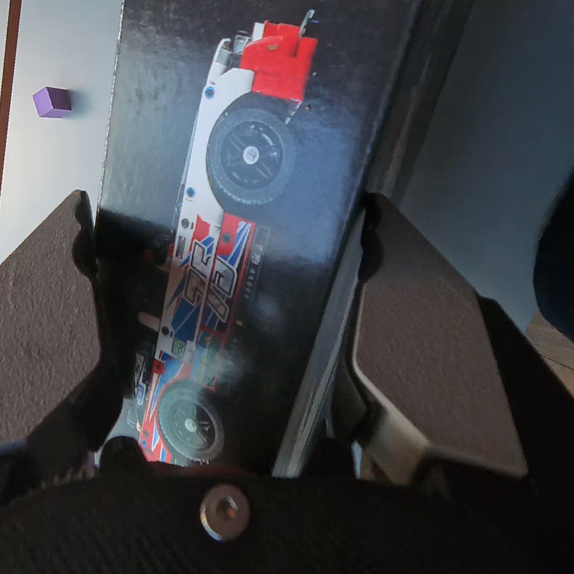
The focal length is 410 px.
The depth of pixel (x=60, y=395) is 0.066 meters.
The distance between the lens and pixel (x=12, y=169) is 0.460 meters.
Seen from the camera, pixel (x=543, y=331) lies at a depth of 1.062 meters.
